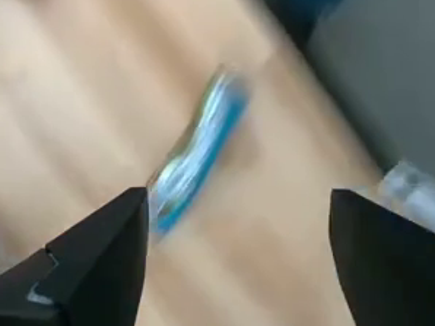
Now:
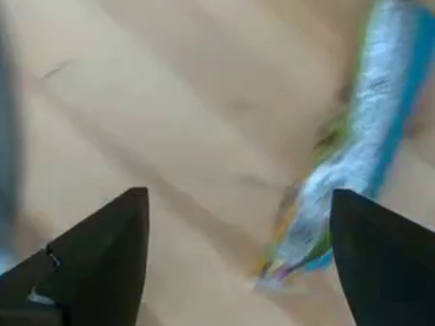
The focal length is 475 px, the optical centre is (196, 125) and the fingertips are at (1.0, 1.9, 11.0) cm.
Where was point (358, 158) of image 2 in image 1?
[191, 165]
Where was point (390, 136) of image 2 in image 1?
[210, 152]
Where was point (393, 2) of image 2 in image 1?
[222, 83]
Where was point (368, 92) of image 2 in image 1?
[203, 126]
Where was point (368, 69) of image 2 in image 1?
[205, 114]
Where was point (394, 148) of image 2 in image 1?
[211, 160]
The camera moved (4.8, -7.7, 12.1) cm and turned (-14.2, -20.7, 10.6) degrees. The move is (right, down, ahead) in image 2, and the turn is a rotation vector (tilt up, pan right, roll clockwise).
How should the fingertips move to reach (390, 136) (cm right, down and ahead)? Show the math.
Same point in image 1: (210, 152)
Lens distortion: small
Without the rotation = (210, 152) rotated by (14.2, 20.7, -10.6) degrees = (387, 9)
Shift in y = 9 - 136 = -127 px
Pixels from centre = 9 - 125 = -116 px
Depth = (focal length * move down - pixels from centre * move ahead) / shift = (475 * (-7.7) - (-116) * 12.1) / (-127) = (-3657.5 - (-1403.6)) / (-127) = -2253.9 / (-127) = 17.7 cm
Right of the camera = (x - centre x) * depth / focal length = (390 - 196) * 17.7 / 475 = 7.2 cm
Down from the camera = (y - centre y) * depth / focal length = (136 - 125) * 17.7 / 475 = 0.4 cm
Offset = (right, down, depth) - fingertips = (7.2, 0.4, 17.7) - (1.0, 1.9, 11.0) = (6.2, -1.5, 6.7) cm
Between the fingers? no
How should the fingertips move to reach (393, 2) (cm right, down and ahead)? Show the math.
Same point in image 1: (222, 83)
Lens distortion: small
Without the rotation = (222, 83) rotated by (14.2, 20.7, -10.6) degrees = (391, -74)
Shift in y = -74 - 2 = -76 px
Pixels from centre = -74 - 125 = -199 px
Depth = (focal length * move down - pixels from centre * move ahead) / shift = (475 * (-7.7) - (-199) * 12.1) / (-76) = (-3657.5 - (-2407.9)) / (-76) = -1249.6 / (-76) = 16.4 cm
Right of the camera = (x - centre x) * depth / focal length = (393 - 196) * 16.4 / 475 = 6.8 cm
Down from the camera = (y - centre y) * depth / focal length = (2 - 125) * 16.4 / 475 = -4.2 cm
Offset = (right, down, depth) - fingertips = (6.8, -4.2, 16.4) - (1.0, 1.9, 11.0) = (5.8, -6.1, 5.4) cm
Between the fingers? no
